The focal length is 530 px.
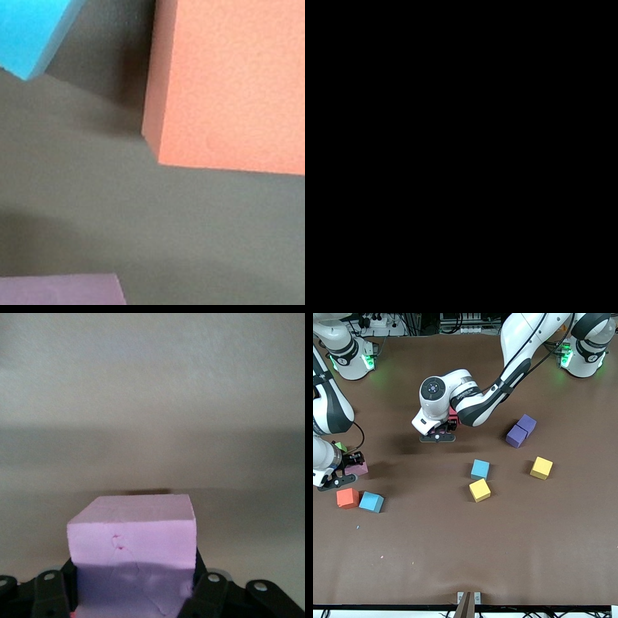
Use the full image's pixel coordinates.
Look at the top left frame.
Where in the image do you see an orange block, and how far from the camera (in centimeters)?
(252, 75), 18.1 centimeters

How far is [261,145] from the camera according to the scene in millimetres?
186

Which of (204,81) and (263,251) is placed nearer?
(204,81)

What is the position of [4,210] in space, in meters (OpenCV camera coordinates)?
(-0.069, 0.027, 0.237)

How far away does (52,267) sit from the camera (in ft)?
0.80

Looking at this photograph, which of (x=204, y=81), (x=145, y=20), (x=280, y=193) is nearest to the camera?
(x=204, y=81)

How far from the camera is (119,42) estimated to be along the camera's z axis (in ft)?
0.75

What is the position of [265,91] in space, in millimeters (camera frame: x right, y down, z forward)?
(35, -19, 182)

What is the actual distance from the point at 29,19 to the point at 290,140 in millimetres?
95

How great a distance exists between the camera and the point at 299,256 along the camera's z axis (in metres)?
0.26

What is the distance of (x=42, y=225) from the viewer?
0.24 m

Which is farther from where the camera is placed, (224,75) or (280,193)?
(280,193)

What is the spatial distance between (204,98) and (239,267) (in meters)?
0.11

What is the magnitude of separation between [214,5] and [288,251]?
0.422 ft

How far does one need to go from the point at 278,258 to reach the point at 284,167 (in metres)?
0.08

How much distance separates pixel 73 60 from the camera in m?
0.23

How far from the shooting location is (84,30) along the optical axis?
22.5 cm

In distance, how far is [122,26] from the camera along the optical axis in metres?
0.23
